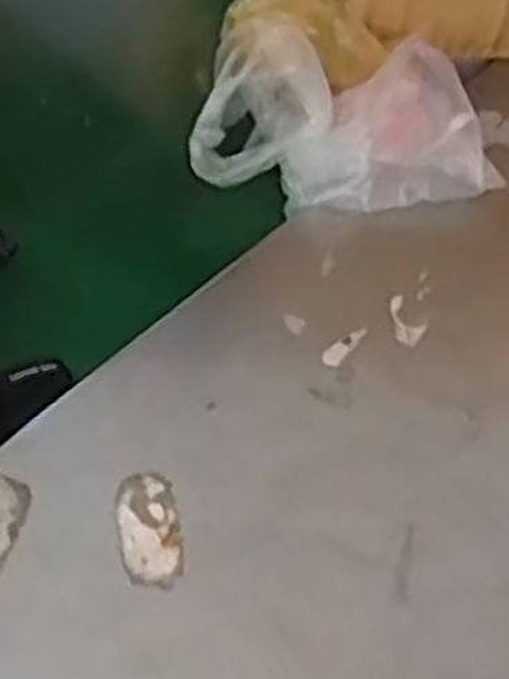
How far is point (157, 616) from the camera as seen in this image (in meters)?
0.36

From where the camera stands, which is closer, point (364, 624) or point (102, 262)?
point (364, 624)

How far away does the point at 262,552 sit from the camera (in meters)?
0.38

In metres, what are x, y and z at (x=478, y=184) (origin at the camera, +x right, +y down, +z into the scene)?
(0.096, -0.067, 0.459)

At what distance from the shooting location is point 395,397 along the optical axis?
16.36 inches

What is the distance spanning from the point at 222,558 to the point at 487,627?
0.10 meters

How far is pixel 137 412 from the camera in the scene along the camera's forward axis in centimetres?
39.9

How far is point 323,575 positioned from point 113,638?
7.7cm

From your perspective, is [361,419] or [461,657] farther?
[361,419]

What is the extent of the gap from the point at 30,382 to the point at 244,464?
93mm

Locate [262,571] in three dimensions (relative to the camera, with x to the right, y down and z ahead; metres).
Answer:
(0.003, 0.082, 0.373)

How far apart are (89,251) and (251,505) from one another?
0.543 feet

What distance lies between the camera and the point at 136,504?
37.9cm

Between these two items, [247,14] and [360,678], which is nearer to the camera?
[360,678]

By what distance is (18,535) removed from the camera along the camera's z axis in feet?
1.21

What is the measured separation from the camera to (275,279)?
437 mm

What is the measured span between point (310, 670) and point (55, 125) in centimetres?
28.8

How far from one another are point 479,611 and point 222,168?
21.8 centimetres

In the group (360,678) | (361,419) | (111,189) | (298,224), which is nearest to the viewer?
(360,678)

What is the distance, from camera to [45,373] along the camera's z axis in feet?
1.38

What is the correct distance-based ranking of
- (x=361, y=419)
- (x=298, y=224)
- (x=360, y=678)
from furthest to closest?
1. (x=298, y=224)
2. (x=361, y=419)
3. (x=360, y=678)

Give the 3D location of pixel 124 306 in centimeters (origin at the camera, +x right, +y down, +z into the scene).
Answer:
(-6.1, -1.5, 48.5)

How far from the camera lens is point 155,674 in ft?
1.15
